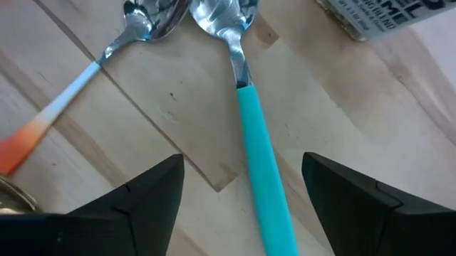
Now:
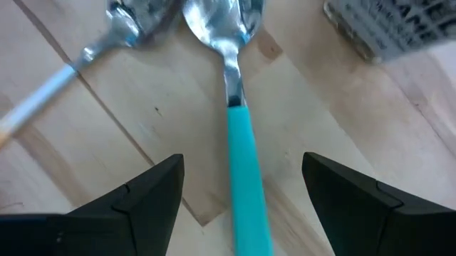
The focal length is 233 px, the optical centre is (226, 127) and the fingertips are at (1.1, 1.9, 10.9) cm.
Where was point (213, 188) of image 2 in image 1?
[225, 160]
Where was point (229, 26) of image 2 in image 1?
[230, 17]
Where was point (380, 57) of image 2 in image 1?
[364, 37]
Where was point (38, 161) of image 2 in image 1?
[76, 146]
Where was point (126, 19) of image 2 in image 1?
[140, 17]
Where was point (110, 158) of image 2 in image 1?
[136, 140]
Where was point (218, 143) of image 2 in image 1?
[229, 120]
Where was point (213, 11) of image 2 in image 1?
[216, 5]
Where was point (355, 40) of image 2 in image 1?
[343, 22]
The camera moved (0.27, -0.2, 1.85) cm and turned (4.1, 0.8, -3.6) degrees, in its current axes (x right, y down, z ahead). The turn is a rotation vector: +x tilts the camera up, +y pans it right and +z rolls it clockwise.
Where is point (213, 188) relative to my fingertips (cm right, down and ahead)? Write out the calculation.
Same point in image 1: (225, 160)
Lens distortion: small
Corrected for the turn = (225, 160) rotated by (-4.1, -0.8, 3.6) degrees = (219, 177)
Disparity in y = 177 − 188 = -11 px
Pixels from centre = 177 − 127 = 50 px
Depth = (focal length × move down − pixels from centre × move ahead) ÷ disparity = (233 × (-0.2) − 50 × 1.85) ÷ (-11) = (-46.6 − 92.5) ÷ (-11) = -139.1 ÷ (-11) = 12.6 cm
Right of the camera = (x − centre x) × depth ÷ focal length = (213 − 226) × 12.6 ÷ 233 = -0.7 cm
Down from the camera = (y − centre y) × depth ÷ focal length = (188 − 127) × 12.6 ÷ 233 = 3.3 cm
Offset = (right, down, depth) − fingertips = (-0.7, 3.3, 12.6) − (1.1, 1.9, 10.9) = (-1.8, 1.4, 1.7) cm
Would closing now pinch that exact spot? no
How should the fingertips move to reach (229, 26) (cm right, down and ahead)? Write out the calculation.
Same point in image 1: (230, 17)
Lens distortion: small
Corrected for the turn = (230, 17) rotated by (-4.1, -0.8, 3.6) degrees = (233, 37)
Disparity in y = 37 − 26 = 11 px
Pixels from centre = 37 − 127 = -90 px
Depth = (focal length × move down − pixels from centre × move ahead) ÷ disparity = (233 × (-0.2) − (-90) × 1.85) ÷ 11 = (-46.6 − (-166.5)) ÷ 11 = 119.9 ÷ 11 = 10.9 cm
Right of the camera = (x − centre x) × depth ÷ focal length = (229 − 226) × 10.9 ÷ 233 = 0.1 cm
Down from the camera = (y − centre y) × depth ÷ focal length = (26 − 127) × 10.9 ÷ 233 = -4.7 cm
Offset = (right, down, depth) − fingertips = (0.1, -4.7, 10.9) − (1.1, 1.9, 10.9) = (-1.0, -6.6, 0.0) cm
Would closing now pinch that exact spot? no
